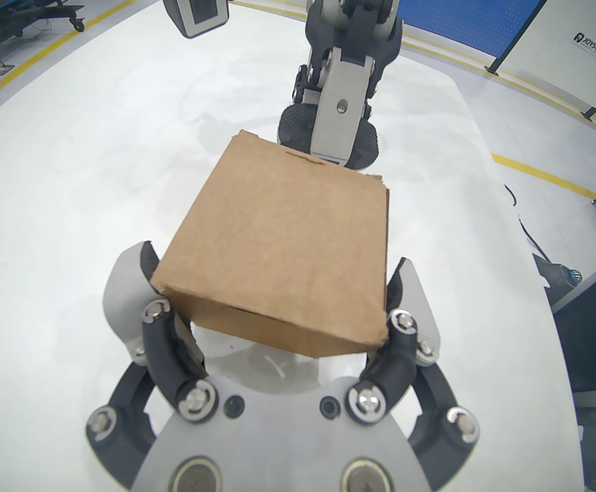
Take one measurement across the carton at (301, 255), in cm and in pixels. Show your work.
Physical span ≈ 8.3 cm
Opposite edges: (186, 216), (385, 284)
Span in the image = √((385 − 186)² + (284 − 216)²) = 210 px
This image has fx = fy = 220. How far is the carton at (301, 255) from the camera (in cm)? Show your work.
Depth = focal length × physical span / span in the image = 220 × 8.3 / 210 = 8.7 cm
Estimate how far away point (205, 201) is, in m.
0.092
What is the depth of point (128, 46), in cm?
27.4
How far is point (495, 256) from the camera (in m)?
0.215
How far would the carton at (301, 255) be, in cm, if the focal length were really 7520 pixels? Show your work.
Depth = focal length × physical span / span in the image = 7520 × 8.3 / 210 = 297.2 cm
